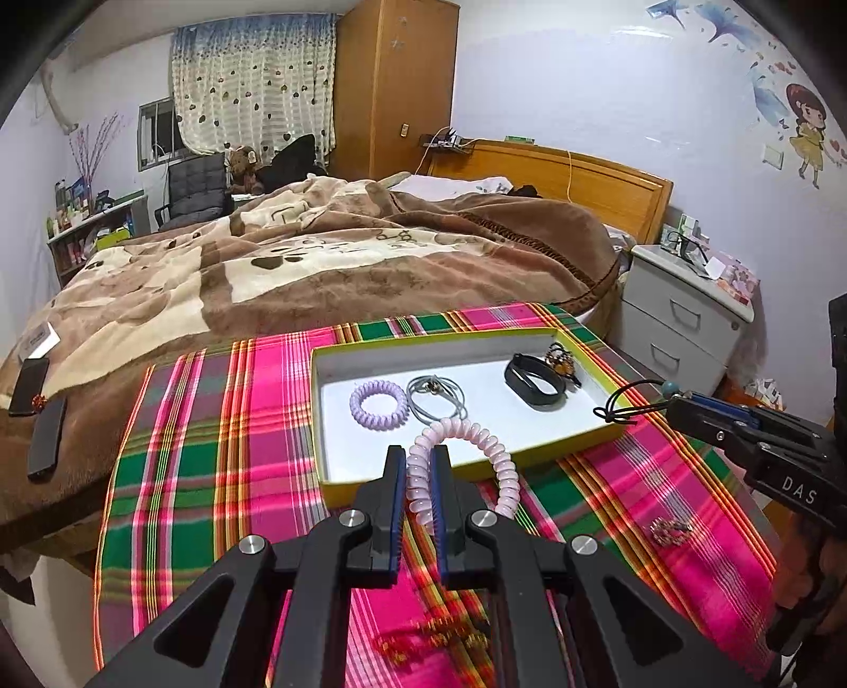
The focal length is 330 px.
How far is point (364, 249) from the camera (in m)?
0.785
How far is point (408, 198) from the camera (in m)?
1.302
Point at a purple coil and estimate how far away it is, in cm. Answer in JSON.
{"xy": [371, 421], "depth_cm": 26.5}
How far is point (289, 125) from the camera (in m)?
1.808
